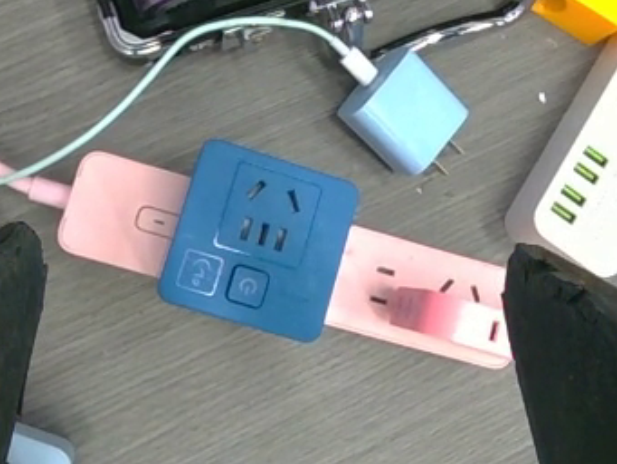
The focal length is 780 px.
Q1. From where this photo was taken, how far away is the point at x=62, y=95 in centimetres?
A1. About 34.7 cm from the camera.

Q2. The point at x=570, y=434 — depth in centimetres?
A2. Approximately 11.8 cm.

Q3. If I'm looking through this camera, how far away is the point at x=35, y=96 in centimetres?
A3. Roughly 34.4 cm from the viewpoint.

